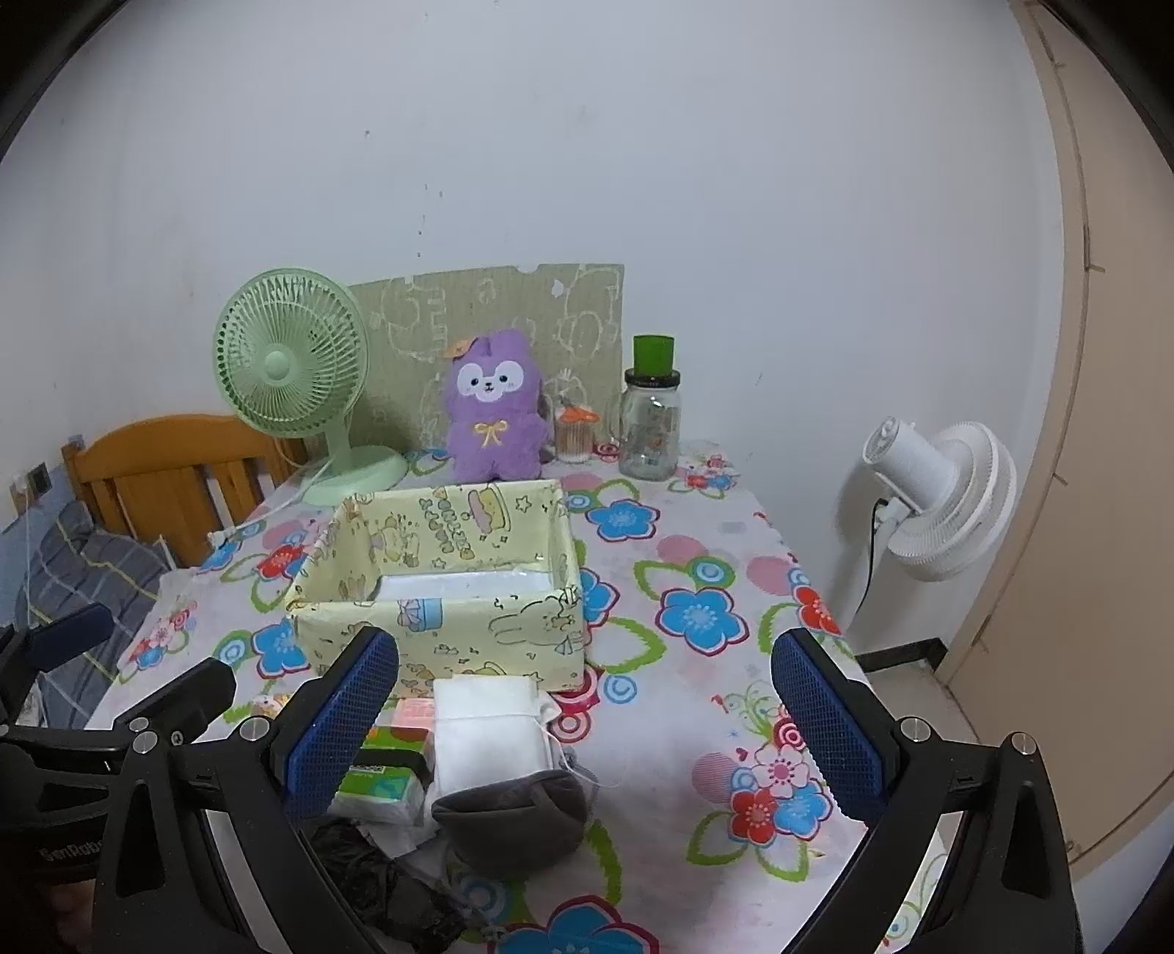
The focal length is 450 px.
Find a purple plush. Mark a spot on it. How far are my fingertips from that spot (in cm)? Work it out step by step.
Where the fingertips would meet: at (587, 626), depth: about 12.9 cm
Purple plush: at (499, 432), depth: about 57.4 cm
Ahead = object depth - fingertip depth = 57.4 - 12.9 = 44.5 cm
Right of the fingertips: about -11.0 cm
Down from the fingertips: about -12.7 cm
Total distance = sqrt(ahead^2 + right^2 + down^2) = sqrt(44.5^2 + (-11.0)^2 + (-12.7)^2) = 47.6 cm
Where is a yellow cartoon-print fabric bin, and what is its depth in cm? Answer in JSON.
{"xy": [486, 525], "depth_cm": 39.1}
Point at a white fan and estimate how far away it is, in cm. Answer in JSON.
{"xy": [955, 485], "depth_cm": 53.4}
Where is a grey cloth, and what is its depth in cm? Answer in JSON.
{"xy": [507, 829], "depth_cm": 17.0}
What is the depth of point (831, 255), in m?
0.573
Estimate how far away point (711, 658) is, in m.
0.331
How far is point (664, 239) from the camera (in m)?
0.574
